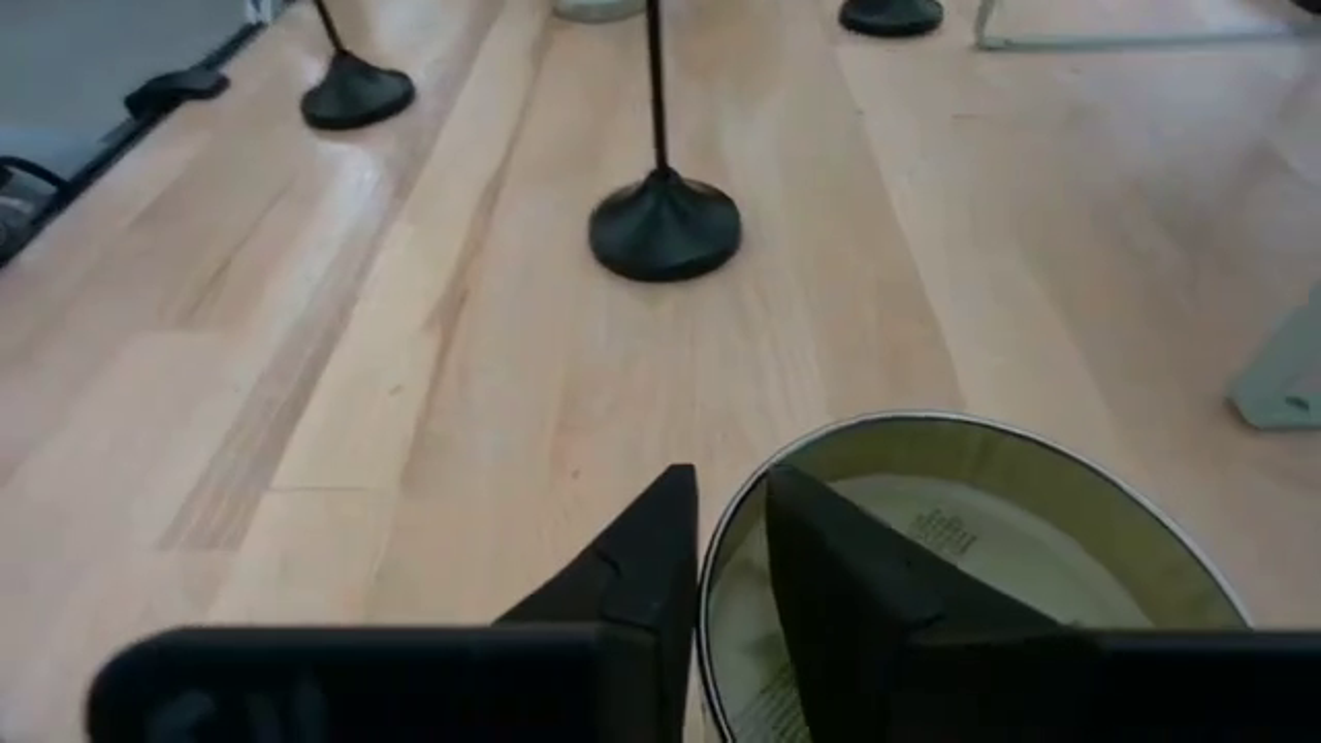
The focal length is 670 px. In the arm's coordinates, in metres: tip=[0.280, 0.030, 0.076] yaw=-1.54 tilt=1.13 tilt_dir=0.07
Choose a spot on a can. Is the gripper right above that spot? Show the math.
Can: pixel (987, 494)
Going straight down, the gripper lands at: (737, 682)
Offset right in the image ≈ 0.047 m
Offset up in the image ≈ 0.008 m
Image right, in the arm's axes = (cos(yaw), sin(yaw)) = (cos(-1.54), sin(-1.54)) = (0.031, -1.000)
Image up, in the arm's axes = (-sin(yaw), cos(yaw)) = (1.000, 0.031)
Move = offset right × image right + offset up × image up = 0.047 × (0.031, -1.000) + 0.008 × (1.000, 0.031) = (0.009, -0.047) m
Goal = tip + move = (0.280, 0.030) + (0.009, -0.047) = (0.289, -0.017) m
Length of the move = √(0.009² + (-0.047)²) = 0.048 m
Lined up (within 0.02 m)? 0.048 ≥ 0.02, so no
